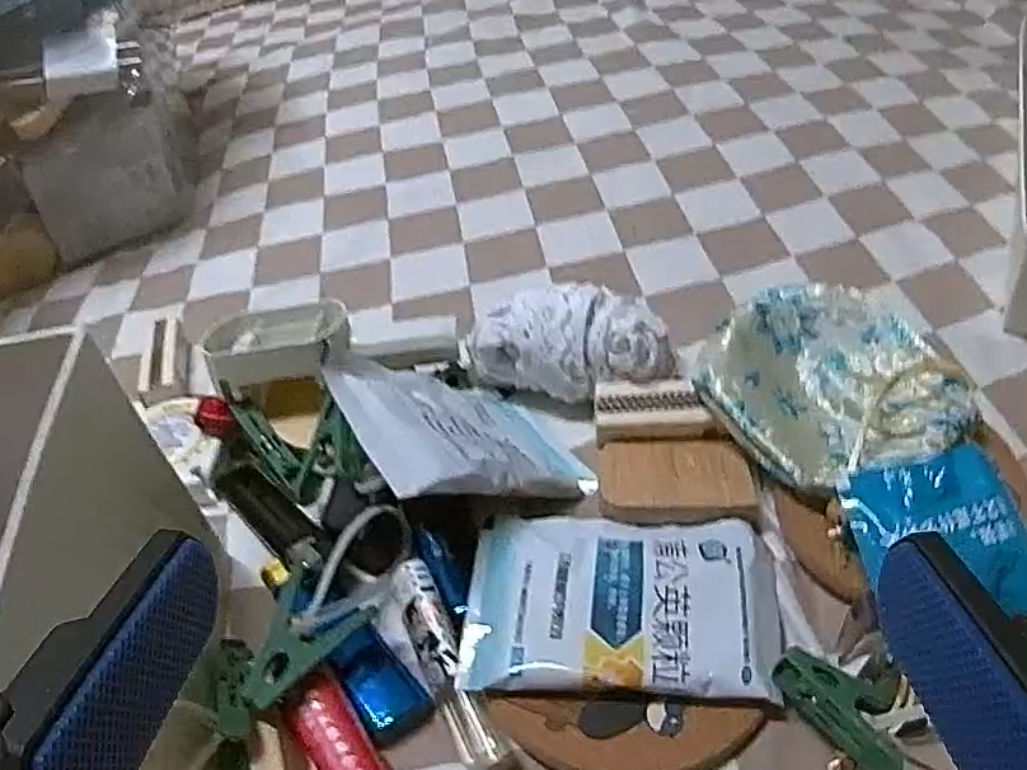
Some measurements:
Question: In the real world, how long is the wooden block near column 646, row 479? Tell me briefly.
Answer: Around 2.1 in long.

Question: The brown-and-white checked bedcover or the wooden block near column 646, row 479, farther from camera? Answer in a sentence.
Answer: The farther one is the brown-and-white checked bedcover.

